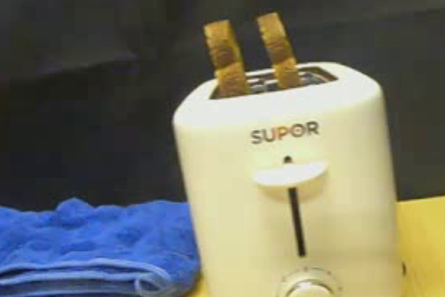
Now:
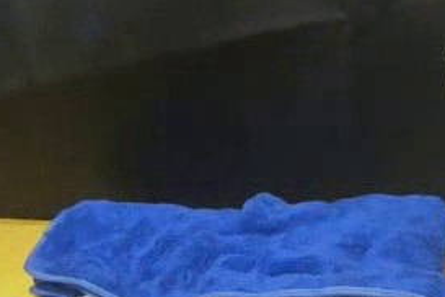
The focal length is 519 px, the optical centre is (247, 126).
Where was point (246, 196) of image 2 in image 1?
[60, 201]
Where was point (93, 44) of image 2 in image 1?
out of view
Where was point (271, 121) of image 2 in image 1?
[77, 140]
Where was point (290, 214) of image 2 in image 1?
[90, 214]
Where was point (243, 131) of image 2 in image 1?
[57, 147]
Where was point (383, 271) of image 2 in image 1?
[138, 251]
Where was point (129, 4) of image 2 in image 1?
out of view
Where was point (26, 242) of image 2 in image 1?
out of view
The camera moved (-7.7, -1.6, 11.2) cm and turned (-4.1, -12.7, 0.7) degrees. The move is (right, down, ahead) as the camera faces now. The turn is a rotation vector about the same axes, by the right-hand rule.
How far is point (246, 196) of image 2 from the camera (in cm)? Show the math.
Match in image 1: (60, 201)
Lens distortion: too large to triangulate
Depth by eye ≈ 46.4 cm
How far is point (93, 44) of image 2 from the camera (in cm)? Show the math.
Match in image 1: out of view, so can't triangulate
Depth by eye ≈ 45.3 cm
